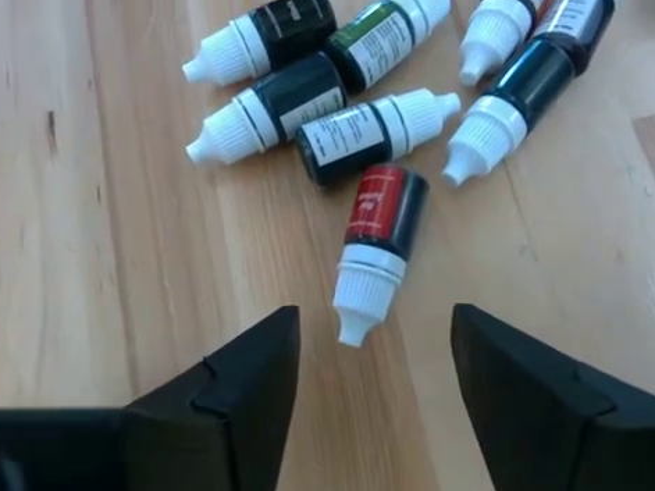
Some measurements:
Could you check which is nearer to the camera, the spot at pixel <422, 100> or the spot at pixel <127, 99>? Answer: the spot at pixel <422, 100>
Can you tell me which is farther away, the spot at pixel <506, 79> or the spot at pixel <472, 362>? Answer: the spot at pixel <506, 79>
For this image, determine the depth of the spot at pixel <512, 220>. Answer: 0.133 m
